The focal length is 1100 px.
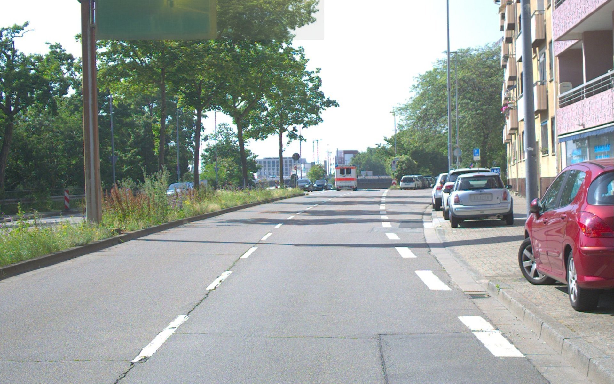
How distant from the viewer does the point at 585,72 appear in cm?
3879

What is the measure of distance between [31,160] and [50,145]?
439 centimetres

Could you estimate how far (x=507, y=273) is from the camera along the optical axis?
17.0 meters

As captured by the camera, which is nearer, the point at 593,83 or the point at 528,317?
the point at 528,317

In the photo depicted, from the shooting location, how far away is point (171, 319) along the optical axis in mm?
11804

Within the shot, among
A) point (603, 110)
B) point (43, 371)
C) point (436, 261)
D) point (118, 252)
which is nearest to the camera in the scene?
point (43, 371)

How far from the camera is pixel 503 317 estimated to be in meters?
12.0

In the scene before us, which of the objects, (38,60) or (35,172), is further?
(35,172)

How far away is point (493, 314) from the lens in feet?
40.1

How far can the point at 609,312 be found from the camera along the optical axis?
11.1m

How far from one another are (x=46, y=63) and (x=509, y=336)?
53.2 metres

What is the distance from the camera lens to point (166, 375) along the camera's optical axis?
855 cm

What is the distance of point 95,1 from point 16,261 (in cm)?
1144

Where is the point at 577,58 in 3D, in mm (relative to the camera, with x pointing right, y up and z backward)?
(9677, 4562, -38860)

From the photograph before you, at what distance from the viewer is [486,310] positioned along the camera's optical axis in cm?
1267

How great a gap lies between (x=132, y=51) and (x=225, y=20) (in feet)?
44.0

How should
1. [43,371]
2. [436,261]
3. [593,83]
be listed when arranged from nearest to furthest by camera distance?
1. [43,371]
2. [436,261]
3. [593,83]

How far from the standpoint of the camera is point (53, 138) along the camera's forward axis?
69312mm

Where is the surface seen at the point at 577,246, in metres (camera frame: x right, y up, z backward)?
(2.67, -0.57, -10.72)

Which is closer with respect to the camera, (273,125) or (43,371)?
(43,371)

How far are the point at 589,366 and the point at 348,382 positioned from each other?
1.88 metres

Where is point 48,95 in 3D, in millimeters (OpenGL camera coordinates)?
(-14525, 5208, -62065)

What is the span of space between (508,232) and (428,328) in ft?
55.0
